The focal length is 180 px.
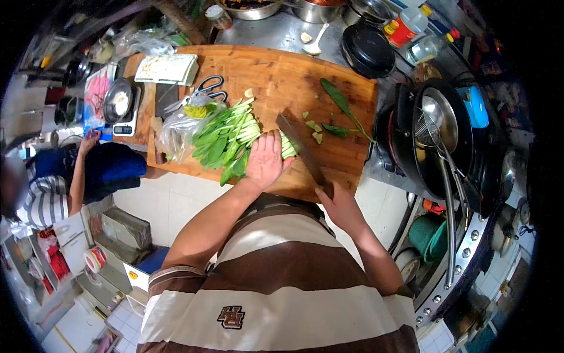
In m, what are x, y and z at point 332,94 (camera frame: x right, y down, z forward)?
(0.181, -0.245, 0.419)

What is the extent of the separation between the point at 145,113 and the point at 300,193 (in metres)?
0.558

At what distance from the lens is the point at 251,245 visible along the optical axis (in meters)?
0.317

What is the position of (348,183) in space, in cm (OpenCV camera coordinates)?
(23.6, -0.4, 47.7)

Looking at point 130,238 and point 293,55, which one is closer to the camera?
point 293,55

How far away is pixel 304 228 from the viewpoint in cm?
32.4

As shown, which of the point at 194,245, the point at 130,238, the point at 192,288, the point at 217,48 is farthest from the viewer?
the point at 130,238

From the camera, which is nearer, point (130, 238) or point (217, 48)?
point (217, 48)

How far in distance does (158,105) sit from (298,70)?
0.432 meters

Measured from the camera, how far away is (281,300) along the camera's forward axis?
20.1cm

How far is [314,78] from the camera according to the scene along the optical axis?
0.418 m

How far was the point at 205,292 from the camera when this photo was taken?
22.2 centimetres

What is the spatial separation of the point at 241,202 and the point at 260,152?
129 millimetres

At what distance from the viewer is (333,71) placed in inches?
16.01

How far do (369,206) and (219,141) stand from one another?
1.370m

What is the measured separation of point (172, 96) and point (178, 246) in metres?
0.428

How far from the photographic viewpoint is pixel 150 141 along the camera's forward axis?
0.483 meters

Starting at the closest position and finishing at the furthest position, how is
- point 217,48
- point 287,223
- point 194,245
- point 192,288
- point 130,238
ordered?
1. point 192,288
2. point 194,245
3. point 287,223
4. point 217,48
5. point 130,238

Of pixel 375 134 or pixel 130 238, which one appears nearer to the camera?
pixel 375 134

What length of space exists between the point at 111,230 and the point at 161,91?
1776mm

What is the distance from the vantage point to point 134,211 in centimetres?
150.0

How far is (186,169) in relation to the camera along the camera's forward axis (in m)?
0.507

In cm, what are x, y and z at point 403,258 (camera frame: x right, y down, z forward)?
(111.0, 59.4, 104.7)
